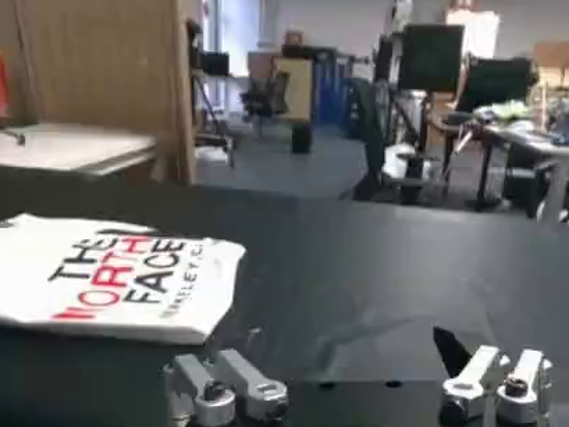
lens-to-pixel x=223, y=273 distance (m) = 0.47
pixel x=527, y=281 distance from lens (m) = 0.52
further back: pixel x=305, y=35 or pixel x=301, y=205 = pixel x=305, y=35
